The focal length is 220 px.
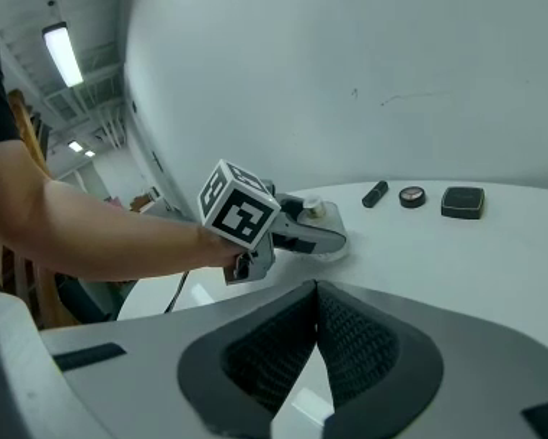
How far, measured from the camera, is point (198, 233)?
0.30 meters

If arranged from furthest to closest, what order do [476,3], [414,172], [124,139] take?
[124,139]
[414,172]
[476,3]

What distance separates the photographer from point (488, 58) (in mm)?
169

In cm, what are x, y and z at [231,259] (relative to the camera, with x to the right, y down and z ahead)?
(-6.2, 5.8, 32.4)

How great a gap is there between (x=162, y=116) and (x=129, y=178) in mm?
4276

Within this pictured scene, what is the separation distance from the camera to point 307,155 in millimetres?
621

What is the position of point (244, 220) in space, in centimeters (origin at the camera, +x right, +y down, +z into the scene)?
(-3.4, 0.1, 25.3)

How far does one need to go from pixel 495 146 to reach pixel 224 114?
914 millimetres

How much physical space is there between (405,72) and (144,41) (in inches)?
68.83

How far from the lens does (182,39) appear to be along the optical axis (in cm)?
78.0

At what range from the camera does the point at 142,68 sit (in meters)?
1.49

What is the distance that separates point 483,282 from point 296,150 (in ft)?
1.90

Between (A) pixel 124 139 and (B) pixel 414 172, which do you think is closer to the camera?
(B) pixel 414 172

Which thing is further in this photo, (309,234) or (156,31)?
(156,31)

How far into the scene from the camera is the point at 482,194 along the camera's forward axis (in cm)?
25.1

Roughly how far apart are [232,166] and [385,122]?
329 millimetres

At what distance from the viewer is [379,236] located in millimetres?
336

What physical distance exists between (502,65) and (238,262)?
1.646 ft

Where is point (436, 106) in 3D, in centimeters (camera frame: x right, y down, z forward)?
(28.5, -19.6, 28.2)

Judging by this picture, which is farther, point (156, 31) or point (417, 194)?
point (156, 31)

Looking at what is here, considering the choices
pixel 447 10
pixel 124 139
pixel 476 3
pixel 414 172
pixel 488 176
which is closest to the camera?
pixel 476 3

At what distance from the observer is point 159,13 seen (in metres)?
0.81

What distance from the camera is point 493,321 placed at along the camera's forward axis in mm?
147
